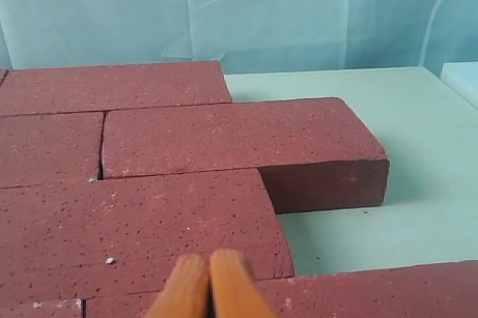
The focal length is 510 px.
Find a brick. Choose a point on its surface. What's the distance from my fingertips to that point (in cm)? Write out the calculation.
Where the fingertips would meet: pixel (211, 291), depth ~ 12.0 cm
Brick: pixel (320, 161), depth ~ 41.0 cm
Ahead = object depth - fingertip depth = 41.0 - 12.0 = 29.0 cm
Right of the fingertips ~ 8.6 cm
Down from the fingertips ~ -2.8 cm
Straight-line distance = sqrt(ahead**2 + right**2 + down**2) = sqrt(29.0**2 + 8.6**2 + (-2.8)**2) = 30.4 cm
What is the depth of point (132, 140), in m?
0.44
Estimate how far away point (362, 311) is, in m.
0.28
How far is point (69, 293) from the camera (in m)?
0.29
